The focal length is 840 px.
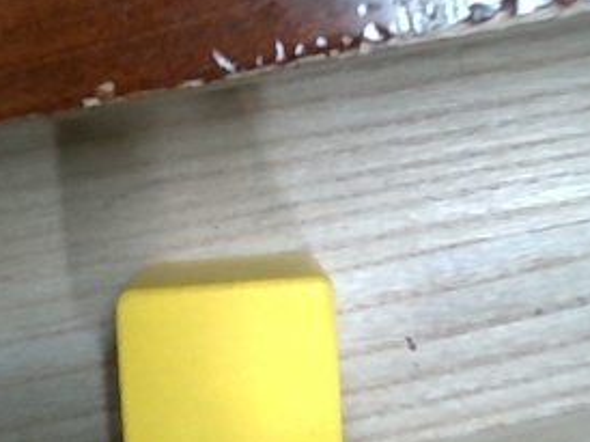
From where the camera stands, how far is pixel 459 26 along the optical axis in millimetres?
153

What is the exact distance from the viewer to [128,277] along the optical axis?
0.776 ft

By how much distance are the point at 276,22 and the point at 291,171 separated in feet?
0.294

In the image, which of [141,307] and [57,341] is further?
[57,341]

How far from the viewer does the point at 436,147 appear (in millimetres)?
240

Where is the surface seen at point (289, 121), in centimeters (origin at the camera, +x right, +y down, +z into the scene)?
(-0.1, -2.8, 23.6)

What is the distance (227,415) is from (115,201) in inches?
2.91

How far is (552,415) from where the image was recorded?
24.7cm

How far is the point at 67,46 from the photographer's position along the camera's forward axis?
14.9 cm

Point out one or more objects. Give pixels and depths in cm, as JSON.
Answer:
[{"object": "block", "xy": [227, 384], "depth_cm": 19.3}]

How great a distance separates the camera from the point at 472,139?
240 millimetres

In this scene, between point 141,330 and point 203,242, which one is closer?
point 141,330

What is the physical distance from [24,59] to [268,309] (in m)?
0.078

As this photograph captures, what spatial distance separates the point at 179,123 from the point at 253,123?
0.021m

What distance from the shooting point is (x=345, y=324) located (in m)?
0.242

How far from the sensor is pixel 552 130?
242 mm

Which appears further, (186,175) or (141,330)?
(186,175)

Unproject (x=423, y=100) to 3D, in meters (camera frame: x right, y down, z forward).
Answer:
(0.037, -0.035, 0.238)
